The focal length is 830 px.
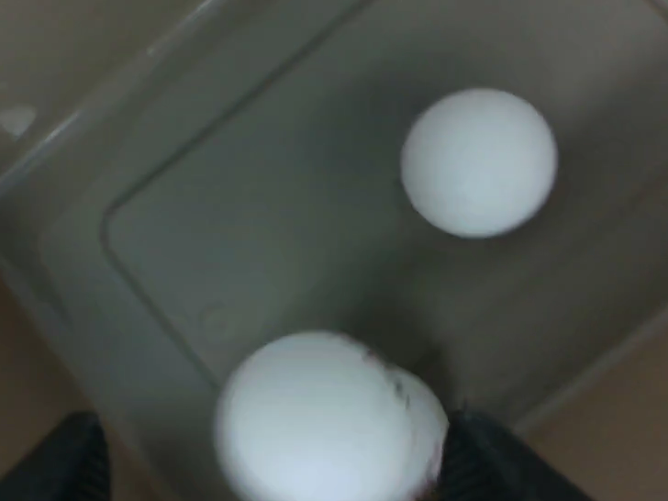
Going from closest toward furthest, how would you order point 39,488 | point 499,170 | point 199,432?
point 39,488 → point 499,170 → point 199,432

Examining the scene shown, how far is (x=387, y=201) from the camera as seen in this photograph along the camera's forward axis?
0.829ft

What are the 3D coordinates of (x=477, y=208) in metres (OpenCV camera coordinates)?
(0.037, -0.011, 0.220)

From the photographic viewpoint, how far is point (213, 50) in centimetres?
26.2

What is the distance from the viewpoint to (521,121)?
0.221 meters

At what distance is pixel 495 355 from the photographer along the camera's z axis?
24.7cm

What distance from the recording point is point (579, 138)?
0.253 metres

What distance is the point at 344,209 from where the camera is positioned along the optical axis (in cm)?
25.3

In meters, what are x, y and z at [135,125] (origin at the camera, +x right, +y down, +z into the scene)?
(-0.063, -0.040, 0.259)

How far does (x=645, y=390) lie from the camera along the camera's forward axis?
0.727ft

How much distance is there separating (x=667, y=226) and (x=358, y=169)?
90 millimetres

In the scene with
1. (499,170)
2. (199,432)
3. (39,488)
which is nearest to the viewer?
(39,488)

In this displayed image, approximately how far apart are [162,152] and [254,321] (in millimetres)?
61

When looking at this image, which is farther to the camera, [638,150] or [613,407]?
[638,150]

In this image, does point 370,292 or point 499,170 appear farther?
point 370,292

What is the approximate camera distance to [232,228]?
25.3cm

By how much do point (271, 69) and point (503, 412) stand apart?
125mm

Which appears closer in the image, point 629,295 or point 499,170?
point 499,170

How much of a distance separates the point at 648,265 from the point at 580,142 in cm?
4.1

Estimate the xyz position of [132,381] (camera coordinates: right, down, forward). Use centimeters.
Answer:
(-6.1, 4.0, 24.8)

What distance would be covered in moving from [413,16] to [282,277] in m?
0.090

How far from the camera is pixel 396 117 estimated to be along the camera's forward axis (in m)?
0.256

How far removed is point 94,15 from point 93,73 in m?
0.024
